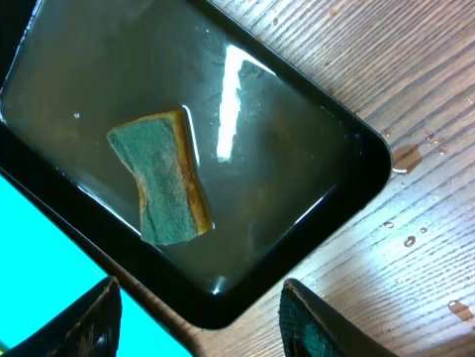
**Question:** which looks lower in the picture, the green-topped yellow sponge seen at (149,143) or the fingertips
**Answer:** The fingertips

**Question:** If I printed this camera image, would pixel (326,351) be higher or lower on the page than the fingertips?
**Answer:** Lower

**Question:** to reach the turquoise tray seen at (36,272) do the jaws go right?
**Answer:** No

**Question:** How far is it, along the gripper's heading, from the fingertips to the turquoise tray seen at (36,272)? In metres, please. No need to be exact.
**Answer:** 0.18 metres

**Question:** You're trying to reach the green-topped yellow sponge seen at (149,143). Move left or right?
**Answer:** Left

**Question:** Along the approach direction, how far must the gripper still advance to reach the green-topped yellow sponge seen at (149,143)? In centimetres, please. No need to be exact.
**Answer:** 14 centimetres

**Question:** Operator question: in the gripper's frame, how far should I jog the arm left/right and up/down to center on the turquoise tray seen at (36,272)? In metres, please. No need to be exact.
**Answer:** Left 0.17 metres; down 0.15 metres

